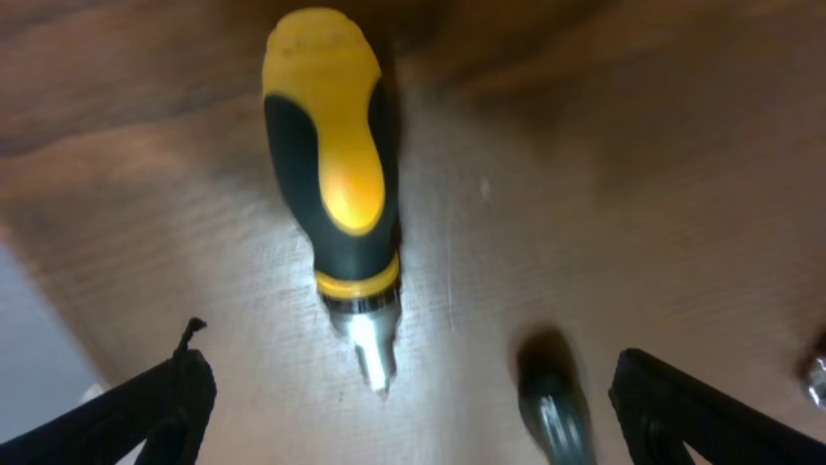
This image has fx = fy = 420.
Move the jaws to point at the yellow-and-black screwdriver handle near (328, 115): how far each way? Reply in plain English.
Answer: 1.7 cm to the left and 5.7 cm up should do it.
How far forward along the gripper's axis does the yellow-and-black screwdriver handle sit relative to the gripper's fingertips? Reply in plain English.
Answer: It's 1.8 cm.
